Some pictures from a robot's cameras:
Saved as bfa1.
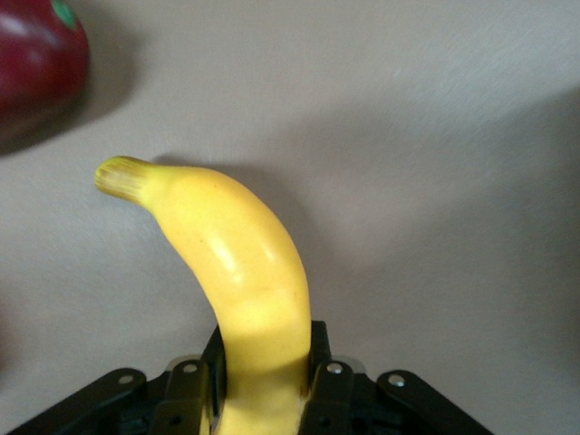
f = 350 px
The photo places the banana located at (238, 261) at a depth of 12.6 cm.
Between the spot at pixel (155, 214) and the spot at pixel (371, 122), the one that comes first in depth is the spot at pixel (155, 214).
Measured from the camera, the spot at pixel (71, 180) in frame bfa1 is 17.0 cm away.
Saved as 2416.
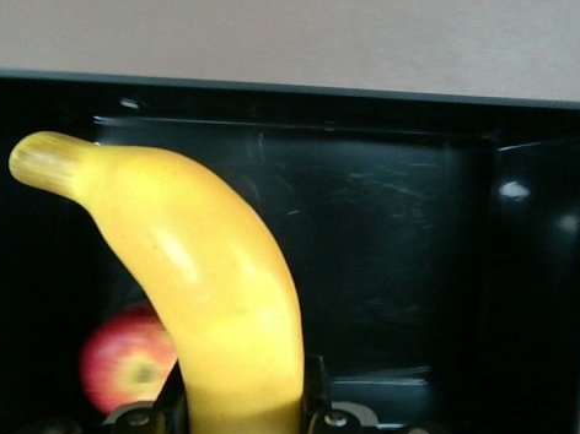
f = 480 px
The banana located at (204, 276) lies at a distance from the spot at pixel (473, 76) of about 28.0 cm.
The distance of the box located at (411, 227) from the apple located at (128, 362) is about 20.6 cm.
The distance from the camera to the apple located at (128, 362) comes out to 26.6 cm.
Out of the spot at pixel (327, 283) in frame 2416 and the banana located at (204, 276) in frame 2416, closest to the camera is the banana located at (204, 276) in frame 2416.
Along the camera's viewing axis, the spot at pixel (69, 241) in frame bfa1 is 17.4 cm out.
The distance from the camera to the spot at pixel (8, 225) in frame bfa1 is 17.4 cm.
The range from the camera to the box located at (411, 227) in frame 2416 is 33.9 cm.
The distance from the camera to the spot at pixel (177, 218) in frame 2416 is 12.6 cm.
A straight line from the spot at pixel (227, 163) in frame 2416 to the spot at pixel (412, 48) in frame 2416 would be 14.9 cm long.
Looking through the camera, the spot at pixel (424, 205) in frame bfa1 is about 16.7 cm away.
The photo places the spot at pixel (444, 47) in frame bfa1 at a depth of 15.7 cm.
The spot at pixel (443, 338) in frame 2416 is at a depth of 35.0 cm.
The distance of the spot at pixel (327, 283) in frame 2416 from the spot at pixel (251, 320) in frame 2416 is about 21.6 cm.
